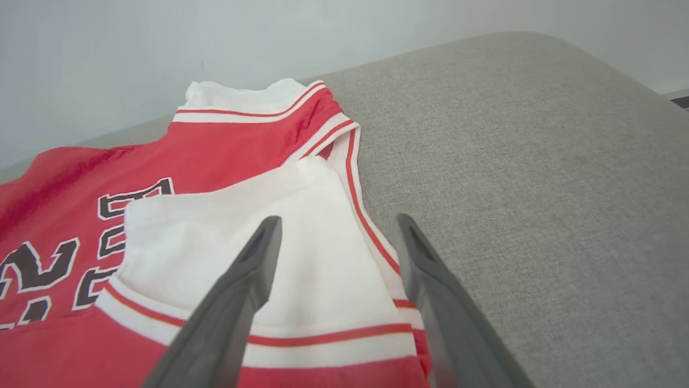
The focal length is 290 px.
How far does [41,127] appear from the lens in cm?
50.0

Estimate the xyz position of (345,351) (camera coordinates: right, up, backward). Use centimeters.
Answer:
(0.0, -6.6, -11.5)

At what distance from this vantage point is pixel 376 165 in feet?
0.676

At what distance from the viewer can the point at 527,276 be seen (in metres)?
0.136

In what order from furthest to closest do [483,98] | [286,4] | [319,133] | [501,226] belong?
[286,4], [483,98], [319,133], [501,226]

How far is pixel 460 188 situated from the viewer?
178 millimetres

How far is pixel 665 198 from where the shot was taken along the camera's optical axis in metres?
0.151

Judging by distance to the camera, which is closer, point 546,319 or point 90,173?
point 546,319

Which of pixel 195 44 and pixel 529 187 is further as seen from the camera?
pixel 195 44

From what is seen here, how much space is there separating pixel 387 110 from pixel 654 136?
0.192 m

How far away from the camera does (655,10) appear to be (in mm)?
465

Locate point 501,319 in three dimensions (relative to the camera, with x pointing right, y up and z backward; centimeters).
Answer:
(7.3, -5.8, -12.5)

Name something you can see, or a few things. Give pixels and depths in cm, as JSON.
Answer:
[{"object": "folded-over white sleeve", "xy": [300, 241], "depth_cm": 15.6}]

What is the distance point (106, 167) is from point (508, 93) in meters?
0.362

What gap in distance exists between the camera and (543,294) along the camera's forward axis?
0.423 feet

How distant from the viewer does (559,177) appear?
6.77 inches

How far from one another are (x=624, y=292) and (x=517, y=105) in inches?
6.25

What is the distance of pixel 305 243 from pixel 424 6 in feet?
1.474
